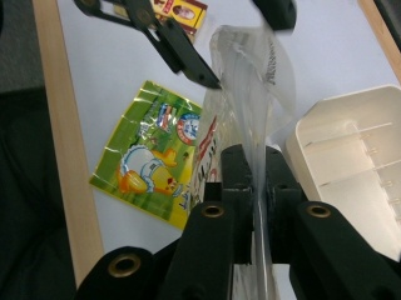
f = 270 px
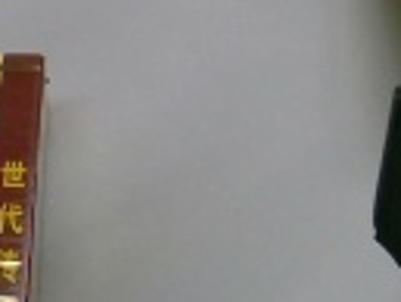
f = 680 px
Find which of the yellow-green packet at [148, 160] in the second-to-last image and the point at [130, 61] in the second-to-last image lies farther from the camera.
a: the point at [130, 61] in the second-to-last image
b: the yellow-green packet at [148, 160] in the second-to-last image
a
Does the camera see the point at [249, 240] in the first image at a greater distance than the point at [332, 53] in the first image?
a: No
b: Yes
a
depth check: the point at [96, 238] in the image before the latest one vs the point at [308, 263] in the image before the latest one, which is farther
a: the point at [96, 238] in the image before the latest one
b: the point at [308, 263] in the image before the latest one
a
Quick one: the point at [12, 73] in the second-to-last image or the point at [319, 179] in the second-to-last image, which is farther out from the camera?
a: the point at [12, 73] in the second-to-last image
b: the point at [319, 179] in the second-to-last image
a
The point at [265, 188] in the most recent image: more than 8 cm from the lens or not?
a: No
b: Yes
b
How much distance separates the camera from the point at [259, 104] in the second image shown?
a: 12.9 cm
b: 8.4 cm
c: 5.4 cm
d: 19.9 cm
d
